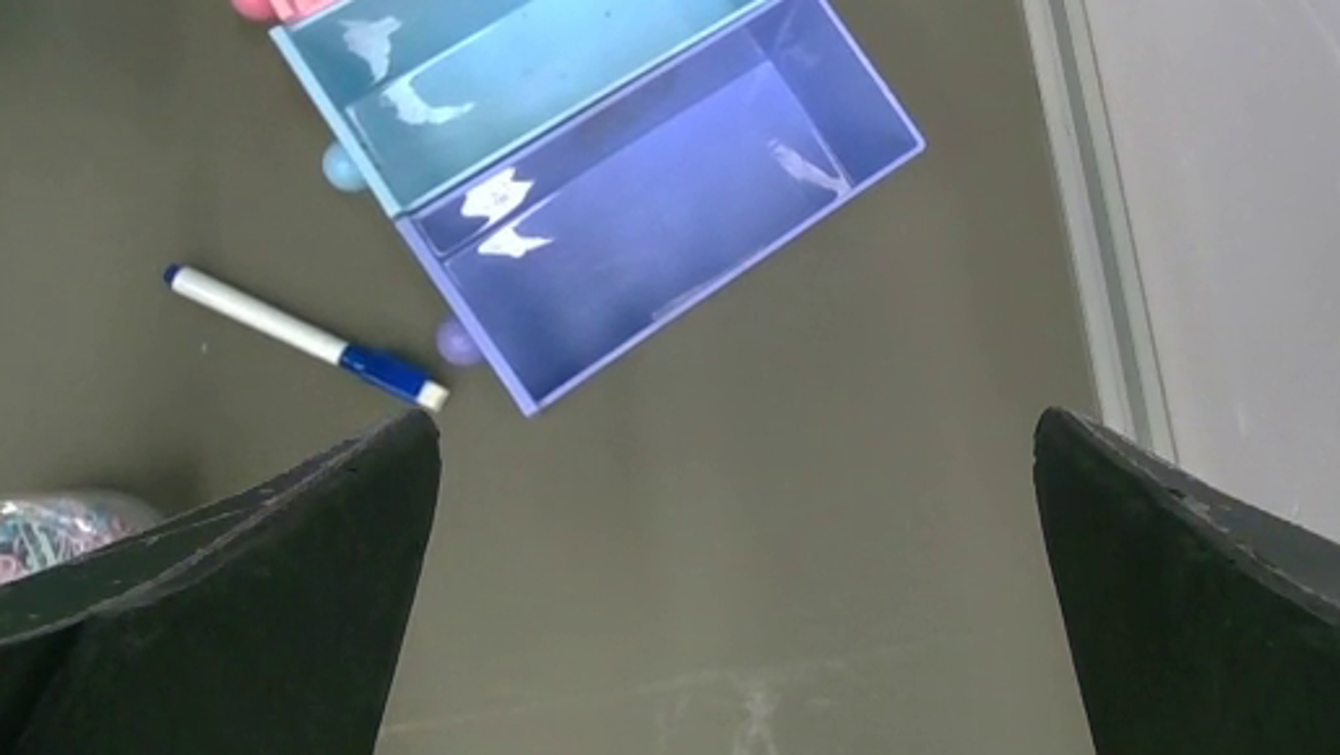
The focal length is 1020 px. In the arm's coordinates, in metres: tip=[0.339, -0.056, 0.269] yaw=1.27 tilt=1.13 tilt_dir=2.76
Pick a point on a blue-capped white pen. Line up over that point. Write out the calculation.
Blue-capped white pen: pixel (391, 373)
Where the gripper would land: (636, 504)
Error right in the image ≈ -0.092 m
Error up in the image ≈ 0.046 m
Image right, in the arm's axes = (cos(yaw), sin(yaw)) = (cos(1.27), sin(1.27)) = (0.296, 0.955)
Image up, in the arm's axes = (-sin(yaw), cos(yaw)) = (-0.955, 0.296)
Move = error right × image right + error up × image up = -0.092 × (0.296, 0.955) + 0.046 × (-0.955, 0.296) = (-0.071, -0.074) m
Target = tip + move = (0.339, -0.056) + (-0.071, -0.074) = (0.268, -0.130) m
Distance to move = √((-0.071)² + (-0.074)²) = 0.103 m
Already lined up (within 0.02 m)? 0.103 ≥ 0.02, so no
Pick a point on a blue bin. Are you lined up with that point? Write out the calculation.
Blue bin: pixel (443, 66)
Where the gripper would land: (636, 504)
Error right in the image ≈ -0.083 m
Error up in the image ≈ 0.170 m
Image right, in the arm's axes = (cos(yaw), sin(yaw)) = (cos(1.27), sin(1.27)) = (0.296, 0.955)
Image up, in the arm's axes = (-sin(yaw), cos(yaw)) = (-0.955, 0.296)
Move = error right × image right + error up × image up = -0.083 × (0.296, 0.955) + 0.170 × (-0.955, 0.296) = (-0.187, -0.029) m
Target = tip + move = (0.339, -0.056) + (-0.187, -0.029) = (0.152, -0.085) m
Distance to move = √((-0.187)² + (-0.029)²) = 0.189 m
Lined up (within 0.02 m)? 0.189 ≥ 0.02, so no
